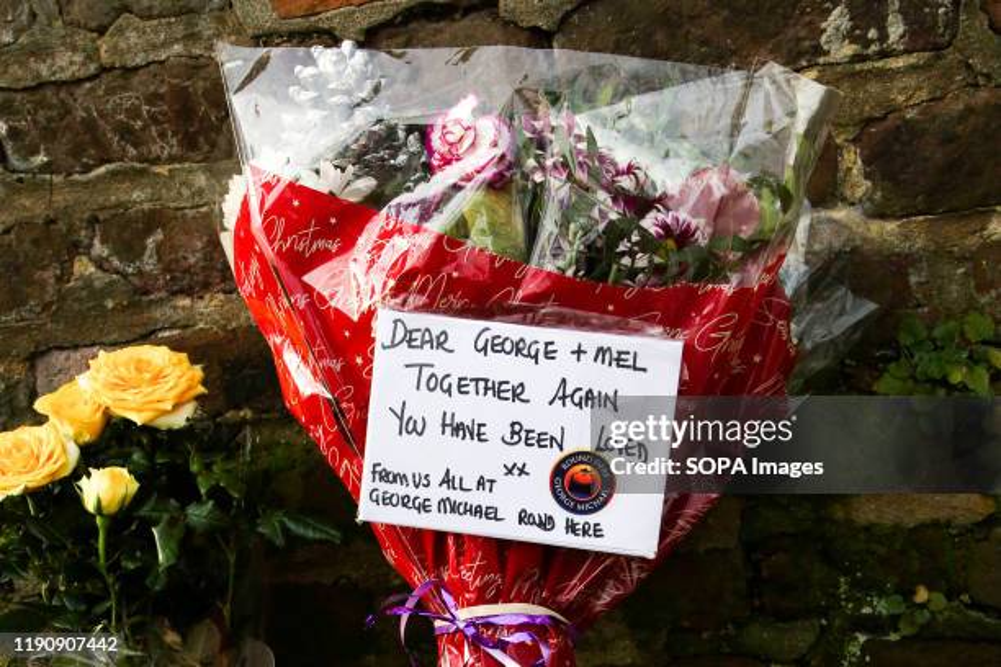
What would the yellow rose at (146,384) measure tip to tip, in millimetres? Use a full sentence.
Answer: End to end, the yellow rose at (146,384) spans about 72 millimetres.
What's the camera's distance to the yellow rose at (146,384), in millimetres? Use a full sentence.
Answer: The distance from the camera to the yellow rose at (146,384) is 882 millimetres.
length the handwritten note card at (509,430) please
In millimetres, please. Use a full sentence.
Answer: Based on the photo, the length of the handwritten note card at (509,430) is estimated at 152 millimetres.
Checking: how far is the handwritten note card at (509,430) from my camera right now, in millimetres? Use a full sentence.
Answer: The handwritten note card at (509,430) lies at roughly 786 millimetres from the camera.
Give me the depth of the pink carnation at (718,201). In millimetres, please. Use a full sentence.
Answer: The camera sees the pink carnation at (718,201) at a depth of 781 millimetres.
